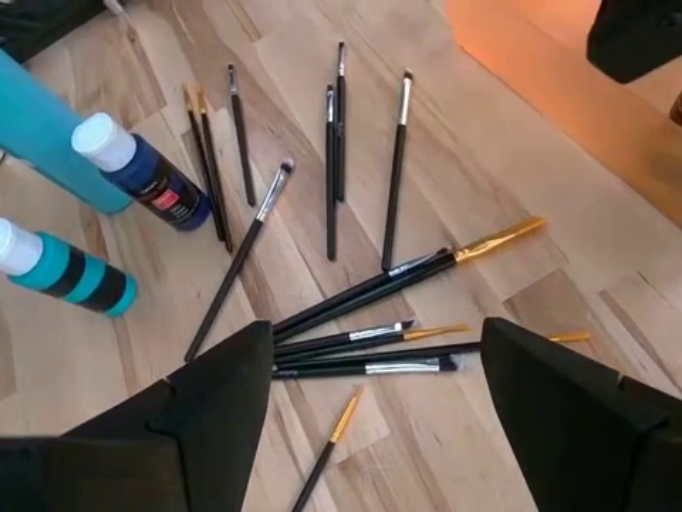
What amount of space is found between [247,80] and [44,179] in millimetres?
202

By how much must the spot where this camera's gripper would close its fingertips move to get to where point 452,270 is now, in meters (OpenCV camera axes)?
(0.054, -0.010, 0.161)

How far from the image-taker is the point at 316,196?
31.6cm

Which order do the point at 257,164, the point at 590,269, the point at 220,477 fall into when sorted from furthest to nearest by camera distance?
the point at 257,164 > the point at 590,269 > the point at 220,477

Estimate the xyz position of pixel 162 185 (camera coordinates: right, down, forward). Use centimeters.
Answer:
(-11.3, -4.5, 29.1)

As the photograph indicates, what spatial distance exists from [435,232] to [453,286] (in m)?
0.037

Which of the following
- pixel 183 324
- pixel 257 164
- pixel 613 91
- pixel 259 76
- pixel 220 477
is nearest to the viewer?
pixel 220 477

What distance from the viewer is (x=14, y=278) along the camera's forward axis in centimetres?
25.9

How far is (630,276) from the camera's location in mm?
242

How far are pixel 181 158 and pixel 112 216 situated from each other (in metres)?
0.071

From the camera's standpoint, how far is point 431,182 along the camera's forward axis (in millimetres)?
296

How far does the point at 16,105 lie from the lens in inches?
10.54

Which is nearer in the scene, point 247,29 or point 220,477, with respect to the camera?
point 220,477

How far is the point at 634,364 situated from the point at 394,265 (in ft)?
0.442

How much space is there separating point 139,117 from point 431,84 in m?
0.250

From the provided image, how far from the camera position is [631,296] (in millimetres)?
238

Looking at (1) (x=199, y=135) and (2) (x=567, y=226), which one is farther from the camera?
(1) (x=199, y=135)

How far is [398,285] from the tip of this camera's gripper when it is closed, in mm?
164

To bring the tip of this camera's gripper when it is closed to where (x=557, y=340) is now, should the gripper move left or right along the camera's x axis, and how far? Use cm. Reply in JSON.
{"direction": "right", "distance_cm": 10.1}

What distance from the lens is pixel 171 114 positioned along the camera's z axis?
38.9 centimetres

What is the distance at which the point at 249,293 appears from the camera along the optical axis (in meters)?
0.303

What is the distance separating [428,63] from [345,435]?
258 millimetres

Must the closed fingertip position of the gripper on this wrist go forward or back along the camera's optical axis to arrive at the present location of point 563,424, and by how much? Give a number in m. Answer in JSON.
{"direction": "back", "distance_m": 0.035}

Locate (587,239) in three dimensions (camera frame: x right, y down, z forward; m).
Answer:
(0.137, -0.009, 0.255)

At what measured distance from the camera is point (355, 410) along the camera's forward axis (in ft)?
0.840

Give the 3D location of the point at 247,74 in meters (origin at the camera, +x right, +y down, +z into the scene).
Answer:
(-0.077, -0.150, 0.381)

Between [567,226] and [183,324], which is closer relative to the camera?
[567,226]
